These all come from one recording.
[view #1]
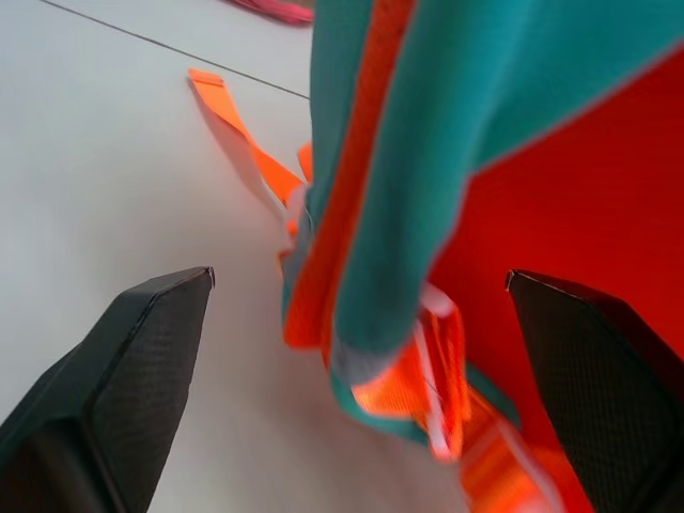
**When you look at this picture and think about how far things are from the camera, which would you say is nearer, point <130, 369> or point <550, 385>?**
point <130, 369>

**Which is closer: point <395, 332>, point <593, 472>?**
point <593, 472>

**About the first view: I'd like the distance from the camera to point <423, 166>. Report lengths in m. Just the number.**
0.071

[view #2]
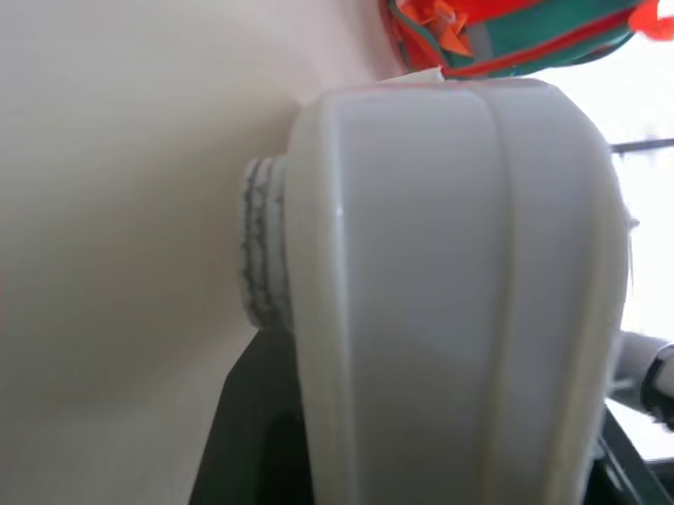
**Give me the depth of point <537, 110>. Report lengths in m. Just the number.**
0.057

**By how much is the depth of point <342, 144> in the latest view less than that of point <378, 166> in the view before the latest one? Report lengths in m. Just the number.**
0.022

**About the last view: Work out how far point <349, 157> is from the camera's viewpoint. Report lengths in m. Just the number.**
0.053

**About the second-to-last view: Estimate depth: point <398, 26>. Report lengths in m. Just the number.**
0.073

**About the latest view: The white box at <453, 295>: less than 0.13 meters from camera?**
yes

